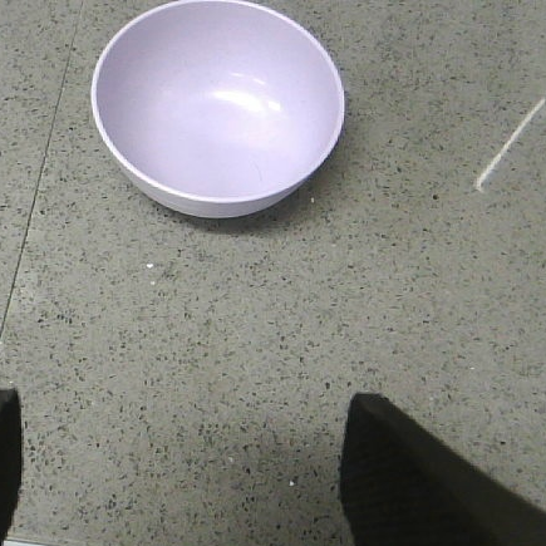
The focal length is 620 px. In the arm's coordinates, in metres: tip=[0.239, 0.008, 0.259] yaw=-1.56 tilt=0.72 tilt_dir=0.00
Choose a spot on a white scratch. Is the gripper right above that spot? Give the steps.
White scratch: pixel (530, 116)
Spot straight below the gripper: (172, 479)
Error right in the picture: about 0.227 m
Error up in the picture: about 0.230 m
Picture right, in the arm's axes = (cos(yaw), sin(yaw)) = (cos(-1.56), sin(-1.56)) = (0.011, -1.000)
Picture up, in the arm's axes = (-sin(yaw), cos(yaw)) = (1.000, 0.011)
Move = error right * picture right + error up * picture up = 0.227 * (0.011, -1.000) + 0.230 * (1.000, 0.011) = (0.232, -0.224) m
Goal = tip + move = (0.239, 0.008) + (0.232, -0.224) = (0.471, -0.216) m
Distance to move = sqrt(0.232^2 + (-0.224)^2) = 0.322 m
Lined up (within 0.02 m)? 0.322 >= 0.02, so no
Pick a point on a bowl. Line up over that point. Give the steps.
Bowl: pixel (217, 99)
Spot straight below the gripper: (172, 479)
Error right in the picture: about 0.023 m
Error up in the picture: about 0.223 m
Picture right, in the arm's axes = (cos(yaw), sin(yaw)) = (cos(-1.56), sin(-1.56)) = (0.011, -1.000)
Picture up, in the arm's axes = (-sin(yaw), cos(yaw)) = (1.000, 0.011)
Move = error right * picture right + error up * picture up = 0.023 * (0.011, -1.000) + 0.223 * (1.000, 0.011) = (0.223, -0.021) m
Goal = tip + move = (0.239, 0.008) + (0.223, -0.021) = (0.462, -0.013) m
Distance to move = sqrt(0.223^2 + (-0.021)^2) = 0.224 m
Lined up to begin with (within 0.02 m)? 0.224 >= 0.02, so no
